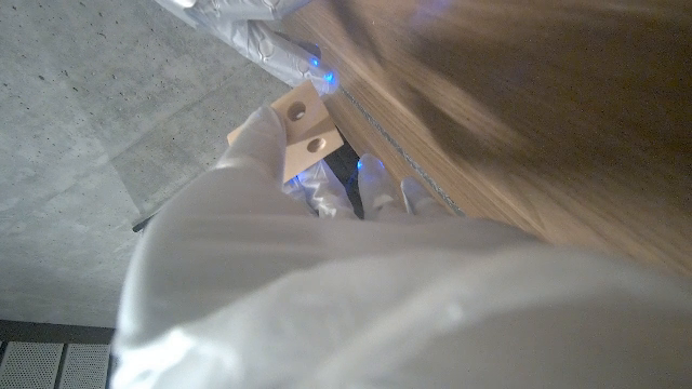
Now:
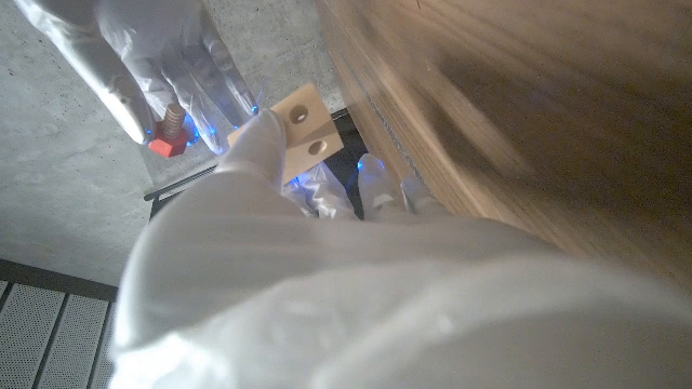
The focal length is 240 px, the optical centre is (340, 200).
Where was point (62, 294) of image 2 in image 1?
[60, 345]
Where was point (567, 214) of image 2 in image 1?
[496, 101]
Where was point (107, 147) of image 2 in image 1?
[88, 182]
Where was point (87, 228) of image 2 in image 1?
[77, 271]
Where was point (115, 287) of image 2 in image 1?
[113, 327]
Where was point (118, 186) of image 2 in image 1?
[104, 221]
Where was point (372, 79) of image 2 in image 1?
[334, 60]
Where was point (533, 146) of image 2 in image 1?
[460, 51]
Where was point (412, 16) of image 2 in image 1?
out of view
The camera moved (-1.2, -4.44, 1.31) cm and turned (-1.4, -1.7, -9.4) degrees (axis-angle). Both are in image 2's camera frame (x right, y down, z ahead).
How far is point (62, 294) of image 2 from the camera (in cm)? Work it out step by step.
Match in image 1: (60, 345)
Lens distortion: small, but non-square pixels can throw off triangulation
Depth ≈ 115.0 cm
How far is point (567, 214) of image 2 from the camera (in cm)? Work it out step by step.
Match in image 1: (496, 101)
Lens distortion: small, but non-square pixels can throw off triangulation
Depth ≈ 11.6 cm
